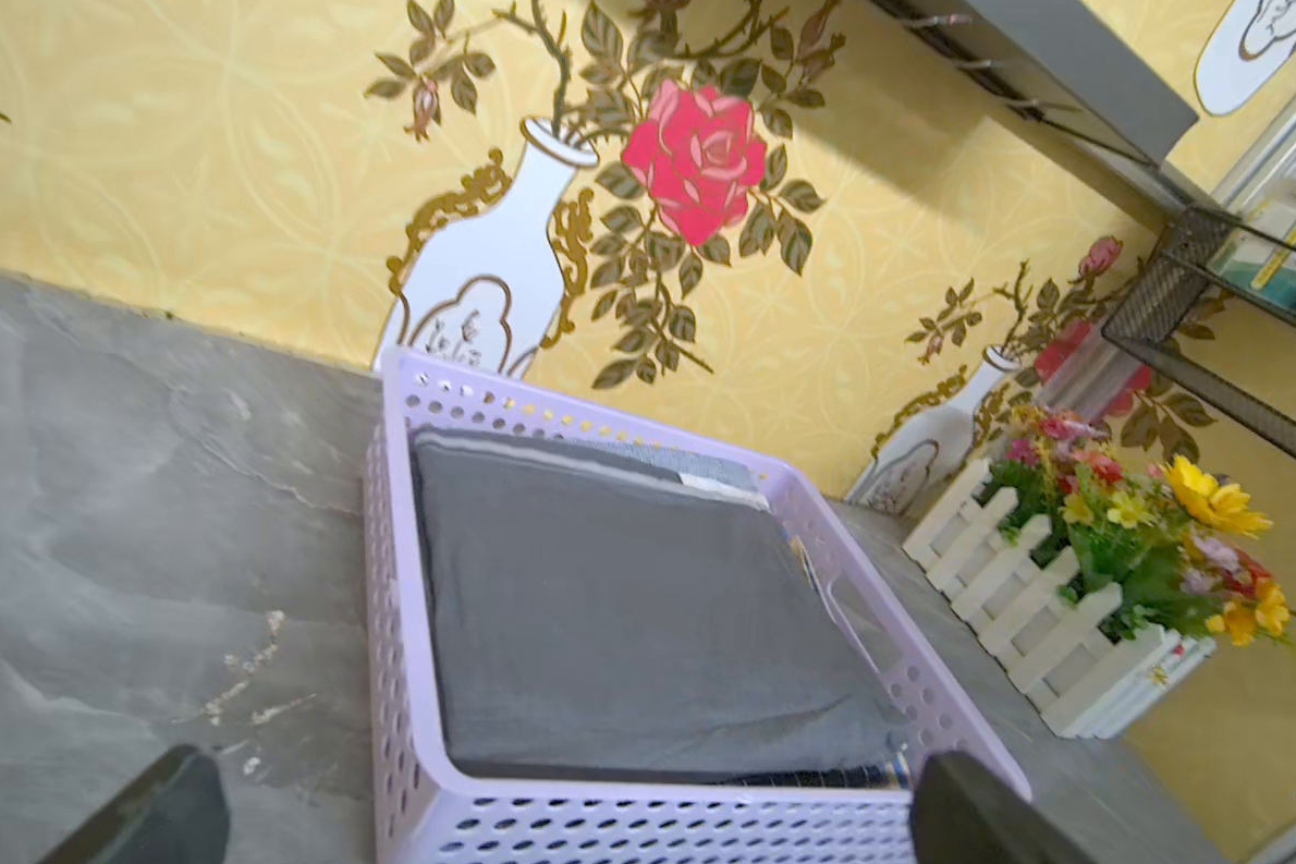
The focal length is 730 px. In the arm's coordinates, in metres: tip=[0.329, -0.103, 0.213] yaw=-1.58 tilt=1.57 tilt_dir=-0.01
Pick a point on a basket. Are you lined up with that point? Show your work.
Basket: pixel (636, 837)
Where the gripper would land, going straight down: below the image
Error right in the image ~ 0.116 m
Error up in the image ~ 0.123 m
Image right, in the arm's axes = (cos(yaw), sin(yaw)) = (cos(-1.58), sin(-1.58)) = (-0.009, -1.000)
Image up, in the arm's axes = (-sin(yaw), cos(yaw)) = (1.000, -0.009)
Move = error right * image right + error up * image up = 0.116 * (-0.009, -1.000) + 0.123 * (1.000, -0.009) = (0.122, -0.117) m
Goal = tip + move = (0.329, -0.103) + (0.122, -0.117) = (0.451, -0.220) m
Distance to move = sqrt(0.122**2 + (-0.117)**2) = 0.169 m
Lined up (within 0.02 m)? 0.169 >= 0.02, so no
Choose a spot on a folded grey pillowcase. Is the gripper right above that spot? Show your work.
Folded grey pillowcase: pixel (626, 625)
Where the gripper would land, going straight down: below the image
Error right in the image ~ 0.114 m
Error up in the image ~ 0.221 m
Image right, in the arm's axes = (cos(yaw), sin(yaw)) = (cos(-1.58), sin(-1.58)) = (-0.009, -1.000)
Image up, in the arm's axes = (-sin(yaw), cos(yaw)) = (1.000, -0.009)
Move = error right * image right + error up * image up = 0.114 * (-0.009, -1.000) + 0.221 * (1.000, -0.009) = (0.220, -0.116) m
Goal = tip + move = (0.329, -0.103) + (0.220, -0.116) = (0.549, -0.219) m
Distance to move = sqrt(0.220**2 + (-0.116)**2) = 0.249 m
Lined up (within 0.02 m)? 0.249 >= 0.02, so no
